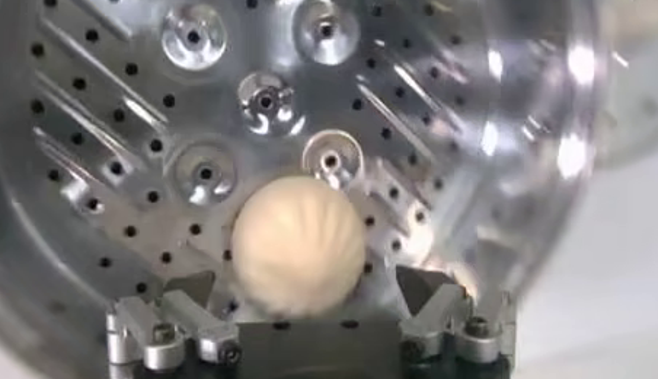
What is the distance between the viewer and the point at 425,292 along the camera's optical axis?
193 mm

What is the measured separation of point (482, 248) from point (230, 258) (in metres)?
0.138

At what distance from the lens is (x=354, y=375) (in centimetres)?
13.1

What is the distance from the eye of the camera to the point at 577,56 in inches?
9.26

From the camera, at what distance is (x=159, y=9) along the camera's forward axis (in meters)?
0.232

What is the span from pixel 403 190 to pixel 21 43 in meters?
0.212

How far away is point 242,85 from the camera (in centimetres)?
24.9

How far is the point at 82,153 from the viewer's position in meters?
0.233

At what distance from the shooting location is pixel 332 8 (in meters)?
0.257

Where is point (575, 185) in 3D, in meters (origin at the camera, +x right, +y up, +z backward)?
(0.114, 0.002, -0.232)

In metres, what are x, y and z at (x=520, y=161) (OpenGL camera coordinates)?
(0.103, 0.015, -0.266)

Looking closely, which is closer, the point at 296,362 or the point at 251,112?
the point at 296,362

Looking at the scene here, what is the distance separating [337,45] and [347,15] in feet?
0.057

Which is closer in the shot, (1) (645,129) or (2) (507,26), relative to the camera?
(2) (507,26)

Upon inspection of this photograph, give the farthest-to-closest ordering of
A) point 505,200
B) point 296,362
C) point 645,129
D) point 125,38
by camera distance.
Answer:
point 645,129
point 505,200
point 125,38
point 296,362

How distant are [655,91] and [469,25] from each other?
36.8 cm

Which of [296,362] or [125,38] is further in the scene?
[125,38]

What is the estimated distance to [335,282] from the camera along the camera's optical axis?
236mm

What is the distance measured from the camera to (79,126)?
0.231m

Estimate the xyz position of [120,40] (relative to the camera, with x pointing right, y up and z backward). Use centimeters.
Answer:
(-10.3, 7.4, -22.9)

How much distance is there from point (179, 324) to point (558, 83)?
21.1 cm

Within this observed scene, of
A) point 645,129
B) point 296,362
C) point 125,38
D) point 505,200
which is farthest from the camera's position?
point 645,129

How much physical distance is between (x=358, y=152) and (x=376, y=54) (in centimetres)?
5.5
